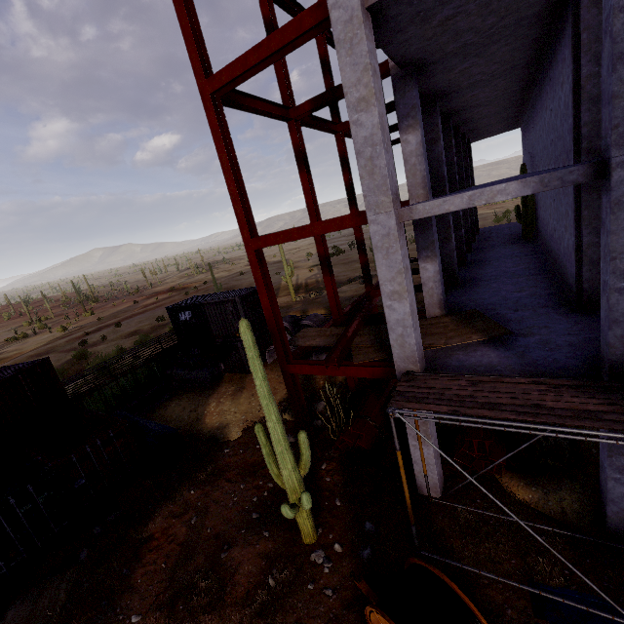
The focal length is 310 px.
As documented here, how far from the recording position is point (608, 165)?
492 centimetres

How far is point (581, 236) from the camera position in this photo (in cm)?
855

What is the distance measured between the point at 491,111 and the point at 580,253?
43.5ft

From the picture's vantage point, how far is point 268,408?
284 inches

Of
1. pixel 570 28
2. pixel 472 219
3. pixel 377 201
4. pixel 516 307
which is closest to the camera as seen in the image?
pixel 377 201

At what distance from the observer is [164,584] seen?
814cm

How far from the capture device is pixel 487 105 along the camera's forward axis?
15898 mm

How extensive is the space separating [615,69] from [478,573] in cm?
945

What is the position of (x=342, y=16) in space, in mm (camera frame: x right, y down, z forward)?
(576, -5546, 5848)

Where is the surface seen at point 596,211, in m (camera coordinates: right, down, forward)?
(7.40, -2.63, 8.12)

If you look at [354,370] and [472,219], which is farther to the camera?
[472,219]

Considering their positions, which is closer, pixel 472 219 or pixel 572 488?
pixel 572 488

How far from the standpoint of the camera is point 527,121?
64.7ft

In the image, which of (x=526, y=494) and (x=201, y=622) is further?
(x=526, y=494)

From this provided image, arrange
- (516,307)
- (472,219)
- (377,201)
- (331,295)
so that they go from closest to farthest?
(377,201) < (516,307) < (331,295) < (472,219)

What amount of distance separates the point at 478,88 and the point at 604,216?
10458mm

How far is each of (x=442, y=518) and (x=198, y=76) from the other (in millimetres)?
12947

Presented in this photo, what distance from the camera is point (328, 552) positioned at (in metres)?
7.97

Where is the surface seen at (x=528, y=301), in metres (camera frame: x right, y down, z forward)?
(7.28, -0.34, 10.47)

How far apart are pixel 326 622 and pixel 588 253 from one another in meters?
11.1

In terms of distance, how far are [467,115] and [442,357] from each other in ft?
50.8

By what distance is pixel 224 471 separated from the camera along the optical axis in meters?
11.8

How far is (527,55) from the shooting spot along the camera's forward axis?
33.9ft
